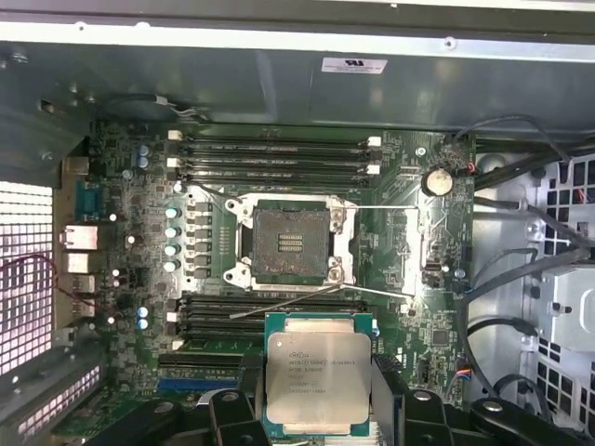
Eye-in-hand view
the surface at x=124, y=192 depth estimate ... 28.9 centimeters
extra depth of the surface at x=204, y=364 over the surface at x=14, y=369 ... 7.1 centimeters
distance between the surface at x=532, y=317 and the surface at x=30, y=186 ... 38.9 centimeters
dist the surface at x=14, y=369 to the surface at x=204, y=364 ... 12.2 centimeters
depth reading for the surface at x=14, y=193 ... 21.8 centimeters
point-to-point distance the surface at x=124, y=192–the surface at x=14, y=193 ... 7.9 centimeters
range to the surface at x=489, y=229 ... 30.6 centimeters
